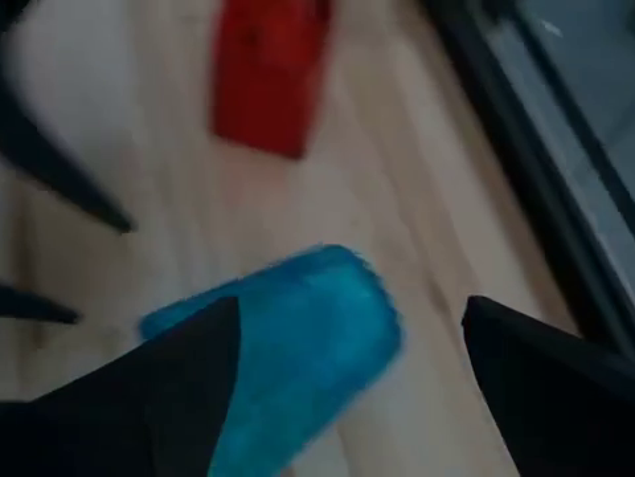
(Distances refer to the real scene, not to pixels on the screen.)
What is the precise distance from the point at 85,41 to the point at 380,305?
20.9 cm

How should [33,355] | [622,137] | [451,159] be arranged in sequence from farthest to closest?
[622,137], [451,159], [33,355]

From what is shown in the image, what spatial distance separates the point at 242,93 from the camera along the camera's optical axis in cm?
18.9

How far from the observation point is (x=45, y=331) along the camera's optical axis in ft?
0.584

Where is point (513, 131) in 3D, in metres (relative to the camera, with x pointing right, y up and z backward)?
(0.106, 0.058, -0.232)

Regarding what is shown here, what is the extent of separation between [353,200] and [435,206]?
0.044 metres

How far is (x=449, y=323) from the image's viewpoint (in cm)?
20.4

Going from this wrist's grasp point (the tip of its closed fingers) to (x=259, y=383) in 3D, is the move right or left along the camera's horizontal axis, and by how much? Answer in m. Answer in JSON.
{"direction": "left", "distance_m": 0.028}

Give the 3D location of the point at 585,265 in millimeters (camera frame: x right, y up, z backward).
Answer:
(130, -13, -208)

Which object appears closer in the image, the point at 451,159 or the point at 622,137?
the point at 451,159

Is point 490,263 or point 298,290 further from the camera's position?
point 490,263

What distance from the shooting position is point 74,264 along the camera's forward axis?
0.189m

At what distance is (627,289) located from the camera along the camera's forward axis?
20.4 cm

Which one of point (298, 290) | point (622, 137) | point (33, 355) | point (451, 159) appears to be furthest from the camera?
point (622, 137)

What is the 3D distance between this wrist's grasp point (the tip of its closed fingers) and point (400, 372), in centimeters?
9.8

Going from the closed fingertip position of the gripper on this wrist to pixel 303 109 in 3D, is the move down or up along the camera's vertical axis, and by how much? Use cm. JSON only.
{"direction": "up", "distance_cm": 7.6}

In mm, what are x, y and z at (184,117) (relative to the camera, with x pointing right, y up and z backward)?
(-69, 63, -222)

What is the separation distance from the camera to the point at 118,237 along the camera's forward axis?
0.642ft

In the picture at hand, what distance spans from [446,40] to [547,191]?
0.111 meters

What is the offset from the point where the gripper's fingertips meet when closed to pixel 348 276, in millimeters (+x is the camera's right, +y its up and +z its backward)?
(1, 5, -46)

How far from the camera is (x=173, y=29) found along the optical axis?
239 millimetres

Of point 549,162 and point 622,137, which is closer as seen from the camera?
point 549,162

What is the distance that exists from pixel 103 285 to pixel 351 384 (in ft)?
0.384

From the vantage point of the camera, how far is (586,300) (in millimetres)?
209

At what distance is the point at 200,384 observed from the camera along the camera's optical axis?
0.079 meters

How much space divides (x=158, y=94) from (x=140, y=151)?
0.114 feet
